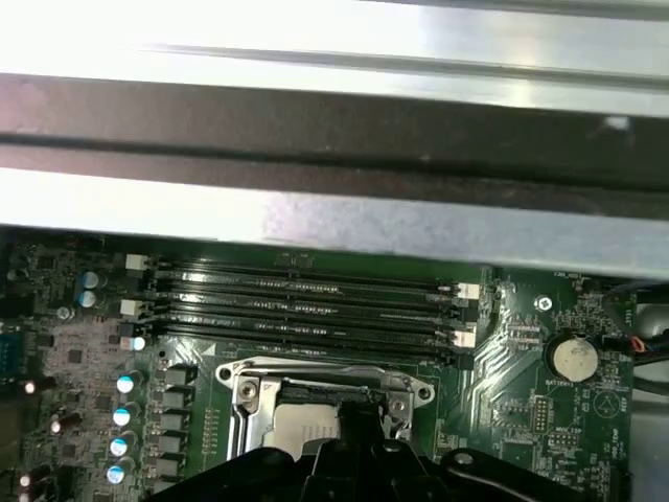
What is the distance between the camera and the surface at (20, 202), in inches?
The depth is 2 inches.
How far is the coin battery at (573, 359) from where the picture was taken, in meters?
About 0.19 meters from the camera.
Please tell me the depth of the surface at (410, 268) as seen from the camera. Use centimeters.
The camera is 19 centimeters from the surface at (410, 268).
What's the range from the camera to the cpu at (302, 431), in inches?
I'd say 7 inches.
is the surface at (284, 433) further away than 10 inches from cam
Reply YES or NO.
NO
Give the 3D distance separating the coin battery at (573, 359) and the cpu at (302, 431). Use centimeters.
roughly 13 centimeters
